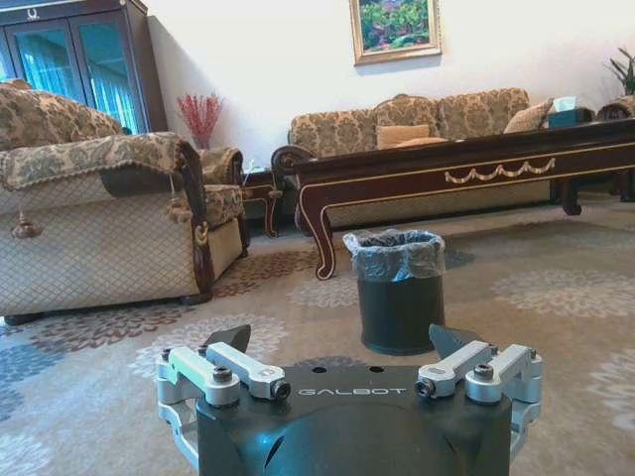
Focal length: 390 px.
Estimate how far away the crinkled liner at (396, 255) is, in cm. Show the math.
Real size ≈ 22.3 cm
Edges: (351, 255), (444, 255)
Size in the image = 444 - 351 = 93 px
Distance from the camera = focal length × real size / size in the image = 390 × 22.3 / 93 = 93.5 cm
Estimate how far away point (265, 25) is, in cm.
348.7
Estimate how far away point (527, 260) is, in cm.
158.3
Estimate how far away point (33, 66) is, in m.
3.239
